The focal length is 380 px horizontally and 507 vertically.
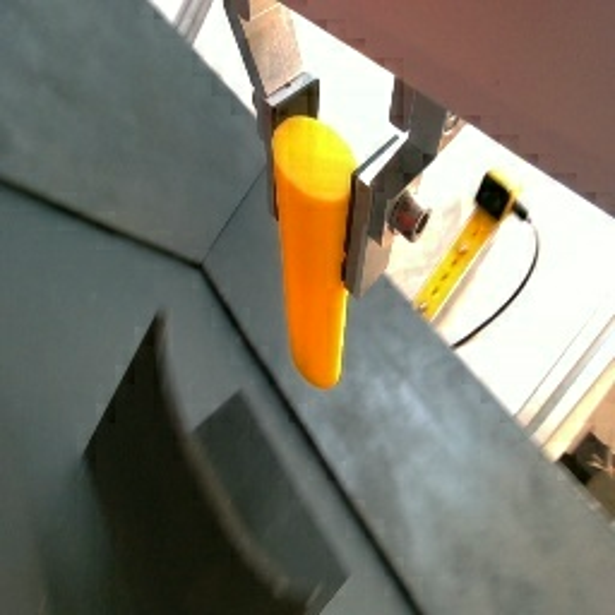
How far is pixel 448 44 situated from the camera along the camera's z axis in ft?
0.212

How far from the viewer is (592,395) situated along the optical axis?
452mm

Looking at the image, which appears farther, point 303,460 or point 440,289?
point 440,289

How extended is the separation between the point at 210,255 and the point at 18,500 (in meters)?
0.351

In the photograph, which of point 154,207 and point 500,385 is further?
point 500,385

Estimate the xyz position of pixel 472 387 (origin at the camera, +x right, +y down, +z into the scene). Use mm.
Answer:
(198, 67, 431)

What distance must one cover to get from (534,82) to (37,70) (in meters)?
0.391

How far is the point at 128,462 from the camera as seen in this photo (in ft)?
0.597

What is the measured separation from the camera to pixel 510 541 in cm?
34.9

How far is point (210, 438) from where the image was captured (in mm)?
261

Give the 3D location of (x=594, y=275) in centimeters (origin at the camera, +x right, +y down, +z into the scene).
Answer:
(37.4, -3.4, 47.4)

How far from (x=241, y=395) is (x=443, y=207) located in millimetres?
422

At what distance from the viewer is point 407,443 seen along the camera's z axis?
388mm

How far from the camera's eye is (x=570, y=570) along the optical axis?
0.342 m

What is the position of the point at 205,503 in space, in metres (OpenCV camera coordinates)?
(-0.039, 0.060, 0.156)

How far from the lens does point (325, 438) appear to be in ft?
1.252

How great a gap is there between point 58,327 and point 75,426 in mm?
66

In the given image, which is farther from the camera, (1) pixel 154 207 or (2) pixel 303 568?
(1) pixel 154 207

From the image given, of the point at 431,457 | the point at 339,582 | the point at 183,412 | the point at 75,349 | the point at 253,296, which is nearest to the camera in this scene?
the point at 339,582

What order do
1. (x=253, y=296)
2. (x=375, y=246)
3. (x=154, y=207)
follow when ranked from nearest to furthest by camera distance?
1. (x=375, y=246)
2. (x=154, y=207)
3. (x=253, y=296)

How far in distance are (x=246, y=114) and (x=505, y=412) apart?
46.1 cm

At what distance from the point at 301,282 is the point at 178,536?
0.099 m

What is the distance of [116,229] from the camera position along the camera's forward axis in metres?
0.383
